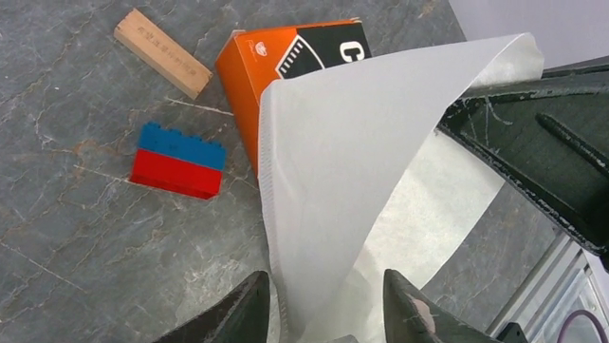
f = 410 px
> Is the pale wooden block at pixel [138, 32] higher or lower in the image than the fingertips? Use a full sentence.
The pale wooden block at pixel [138, 32] is higher in the image.
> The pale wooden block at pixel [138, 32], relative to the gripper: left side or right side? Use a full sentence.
Relative to the gripper, the pale wooden block at pixel [138, 32] is on the left.
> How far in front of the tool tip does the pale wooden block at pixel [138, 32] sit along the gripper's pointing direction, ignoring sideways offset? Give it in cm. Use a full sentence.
Ignoring sideways offset, the pale wooden block at pixel [138, 32] is ahead of the fingertips along the gripper's axis by 23.9 cm.
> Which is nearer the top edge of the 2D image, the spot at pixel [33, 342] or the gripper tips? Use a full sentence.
The gripper tips are closer to the top edge than the spot at pixel [33, 342].
